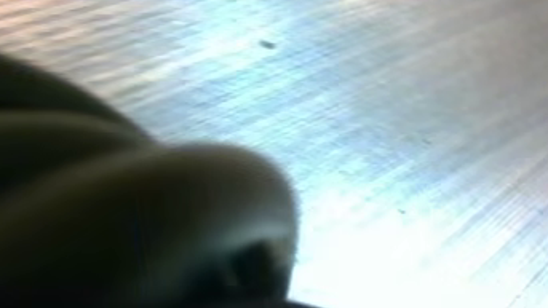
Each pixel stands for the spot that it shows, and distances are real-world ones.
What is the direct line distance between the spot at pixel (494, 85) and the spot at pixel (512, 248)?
~10.3cm
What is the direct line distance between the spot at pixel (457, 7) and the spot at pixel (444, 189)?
~8.8cm
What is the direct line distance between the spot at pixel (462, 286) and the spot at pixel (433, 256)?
~3.8cm
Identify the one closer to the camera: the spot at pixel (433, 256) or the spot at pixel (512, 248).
The spot at pixel (433, 256)
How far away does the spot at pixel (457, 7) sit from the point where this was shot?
~25.3cm
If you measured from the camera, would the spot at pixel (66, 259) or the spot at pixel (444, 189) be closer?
The spot at pixel (66, 259)
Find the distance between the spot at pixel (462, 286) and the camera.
~28.8cm
